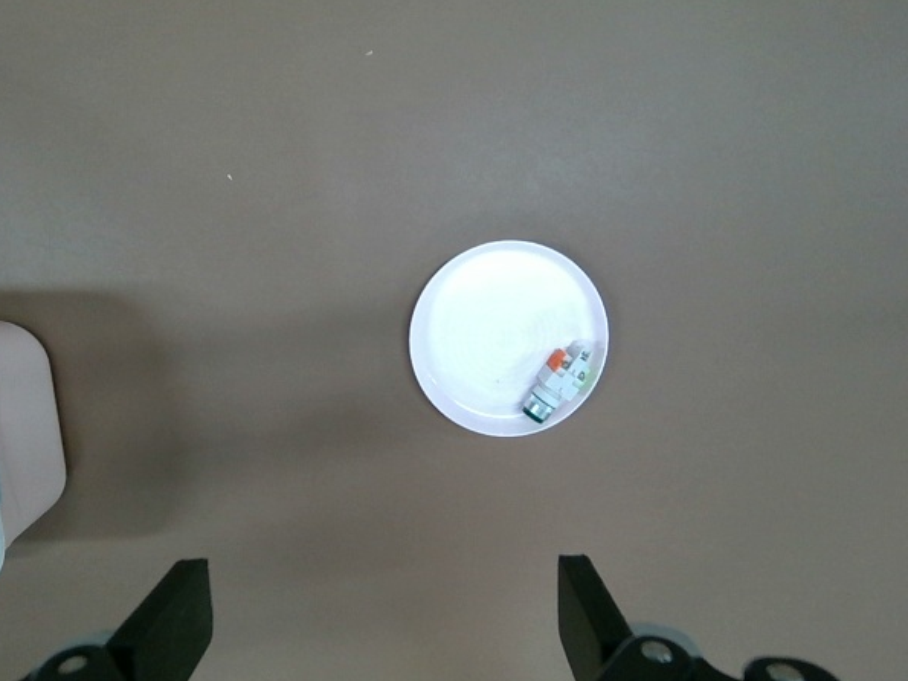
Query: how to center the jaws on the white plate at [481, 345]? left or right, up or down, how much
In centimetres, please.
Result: right: 7 centimeters and up: 2 centimeters
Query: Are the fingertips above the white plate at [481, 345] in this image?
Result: no
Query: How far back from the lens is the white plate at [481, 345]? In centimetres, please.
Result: roughly 57 centimeters
